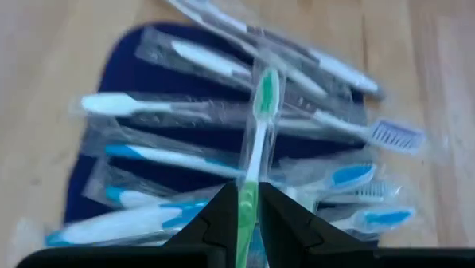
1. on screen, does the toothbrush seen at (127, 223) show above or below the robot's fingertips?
Below.
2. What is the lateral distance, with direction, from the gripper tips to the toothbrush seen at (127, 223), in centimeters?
6.0 centimeters to the left.
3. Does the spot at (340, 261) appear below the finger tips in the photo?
Yes.
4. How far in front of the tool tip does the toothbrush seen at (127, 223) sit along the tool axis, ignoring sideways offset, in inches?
0.7 inches.
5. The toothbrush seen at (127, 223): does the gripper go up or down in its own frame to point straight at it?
Down.
